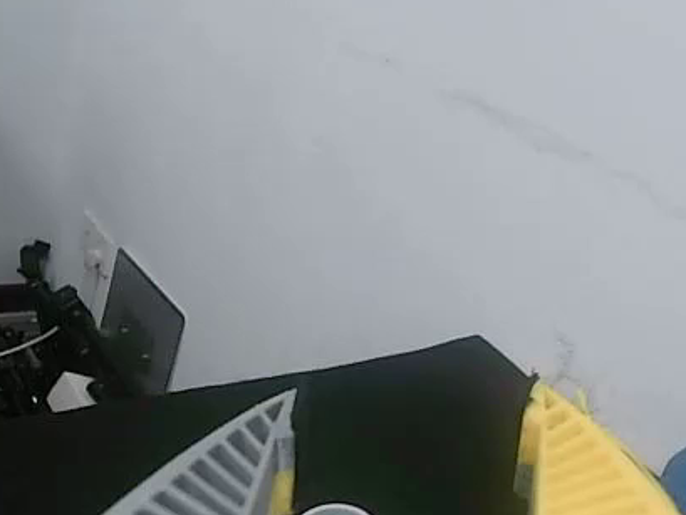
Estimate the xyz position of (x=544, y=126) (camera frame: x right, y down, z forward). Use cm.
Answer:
(20.2, -13.1, 75.5)

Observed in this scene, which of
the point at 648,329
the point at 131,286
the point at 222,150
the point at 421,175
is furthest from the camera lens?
the point at 131,286

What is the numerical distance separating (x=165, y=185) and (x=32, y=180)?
515mm

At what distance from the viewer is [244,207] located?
1225 mm

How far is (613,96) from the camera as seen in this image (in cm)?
69.2

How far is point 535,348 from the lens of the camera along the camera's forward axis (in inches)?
30.89

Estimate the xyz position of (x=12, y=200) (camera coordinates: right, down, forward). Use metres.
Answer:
(-0.744, -0.128, 1.776)

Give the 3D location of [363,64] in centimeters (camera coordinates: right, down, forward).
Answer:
(2.6, -24.4, 96.9)

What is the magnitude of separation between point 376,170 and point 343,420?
0.41 metres

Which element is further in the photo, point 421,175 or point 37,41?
point 37,41

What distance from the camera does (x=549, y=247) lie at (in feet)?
2.51

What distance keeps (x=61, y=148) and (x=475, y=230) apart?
1.22 meters

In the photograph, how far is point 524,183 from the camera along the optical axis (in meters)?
0.78

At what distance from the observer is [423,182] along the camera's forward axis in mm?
904

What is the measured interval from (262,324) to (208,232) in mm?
207

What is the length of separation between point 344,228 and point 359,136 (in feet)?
0.42

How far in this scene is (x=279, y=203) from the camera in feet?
3.78

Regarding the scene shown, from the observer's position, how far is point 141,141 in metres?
1.47

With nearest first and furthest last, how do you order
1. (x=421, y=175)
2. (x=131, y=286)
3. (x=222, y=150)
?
1. (x=421, y=175)
2. (x=222, y=150)
3. (x=131, y=286)

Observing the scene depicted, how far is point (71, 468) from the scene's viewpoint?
0.53 m

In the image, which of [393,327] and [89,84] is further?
[89,84]

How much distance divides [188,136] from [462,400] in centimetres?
79.5

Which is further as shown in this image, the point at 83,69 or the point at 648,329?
the point at 83,69
